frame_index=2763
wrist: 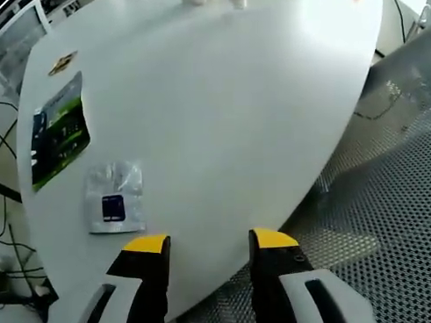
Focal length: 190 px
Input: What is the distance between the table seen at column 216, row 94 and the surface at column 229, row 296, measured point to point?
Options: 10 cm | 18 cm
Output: 18 cm
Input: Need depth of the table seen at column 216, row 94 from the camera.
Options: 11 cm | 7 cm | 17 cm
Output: 17 cm
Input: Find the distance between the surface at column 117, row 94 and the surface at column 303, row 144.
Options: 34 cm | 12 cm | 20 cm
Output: 20 cm
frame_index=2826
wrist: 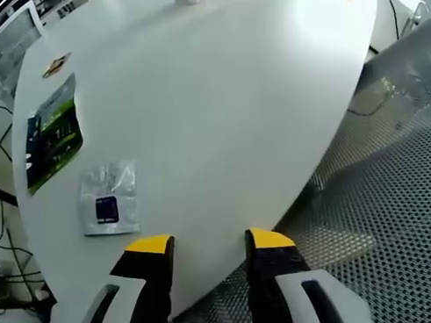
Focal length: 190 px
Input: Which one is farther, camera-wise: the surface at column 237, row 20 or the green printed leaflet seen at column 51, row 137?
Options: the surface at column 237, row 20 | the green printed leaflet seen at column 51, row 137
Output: the surface at column 237, row 20
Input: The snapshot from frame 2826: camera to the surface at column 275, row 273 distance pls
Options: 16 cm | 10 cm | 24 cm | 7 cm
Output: 7 cm
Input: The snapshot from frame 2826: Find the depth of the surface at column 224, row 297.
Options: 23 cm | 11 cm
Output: 11 cm
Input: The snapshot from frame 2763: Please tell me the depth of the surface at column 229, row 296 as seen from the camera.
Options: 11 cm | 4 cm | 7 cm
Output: 11 cm
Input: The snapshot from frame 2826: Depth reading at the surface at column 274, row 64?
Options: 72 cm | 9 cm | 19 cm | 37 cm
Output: 19 cm
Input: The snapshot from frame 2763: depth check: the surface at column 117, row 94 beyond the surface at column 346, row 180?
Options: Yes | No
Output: Yes
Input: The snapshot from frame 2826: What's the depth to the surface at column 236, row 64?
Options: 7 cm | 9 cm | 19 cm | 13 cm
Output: 19 cm
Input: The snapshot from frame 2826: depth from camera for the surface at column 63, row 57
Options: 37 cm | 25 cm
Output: 25 cm
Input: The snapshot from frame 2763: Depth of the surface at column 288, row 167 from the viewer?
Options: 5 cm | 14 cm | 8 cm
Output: 14 cm
